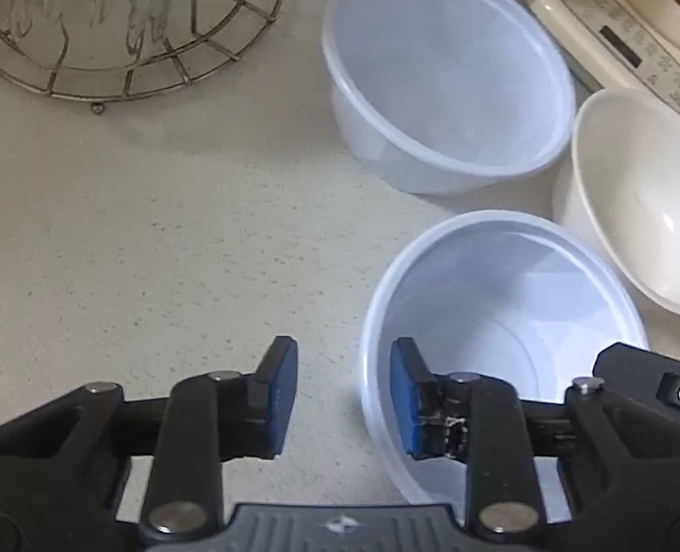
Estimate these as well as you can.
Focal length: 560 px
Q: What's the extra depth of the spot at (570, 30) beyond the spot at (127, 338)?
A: 78 mm.
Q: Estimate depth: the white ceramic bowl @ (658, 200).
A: 281 mm.
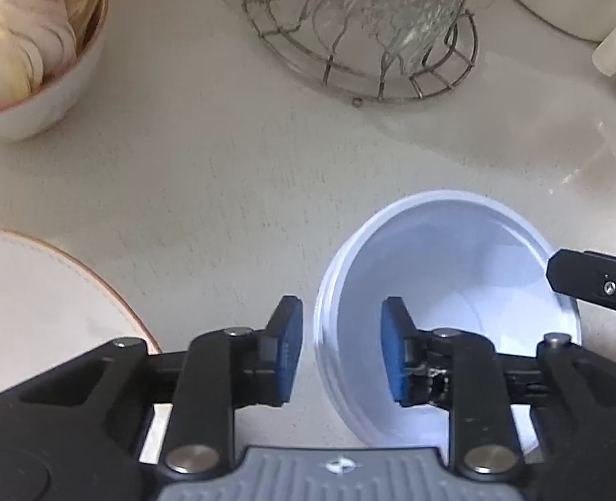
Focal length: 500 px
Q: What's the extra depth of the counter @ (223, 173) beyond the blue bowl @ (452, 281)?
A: 47 mm.
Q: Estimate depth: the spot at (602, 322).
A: 275 mm.
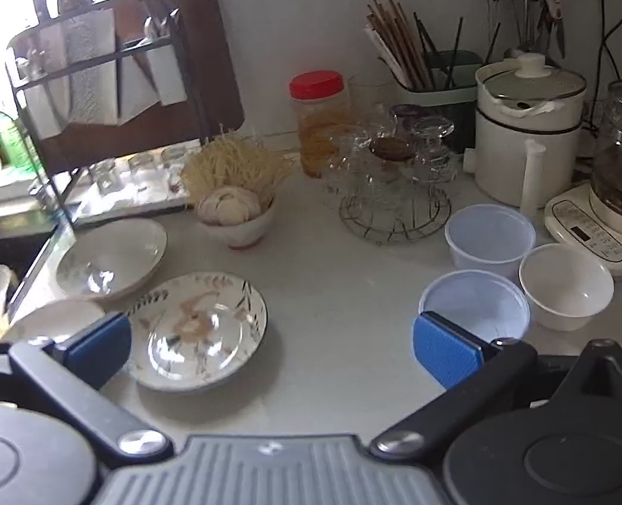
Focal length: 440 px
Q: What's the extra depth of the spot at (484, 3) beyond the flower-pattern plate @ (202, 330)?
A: 154 mm.
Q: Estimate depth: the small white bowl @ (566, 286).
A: 475 mm.
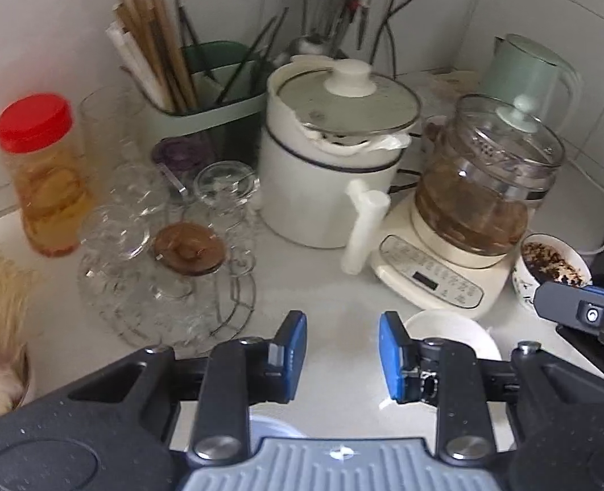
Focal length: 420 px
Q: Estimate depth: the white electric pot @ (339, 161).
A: 438 mm.
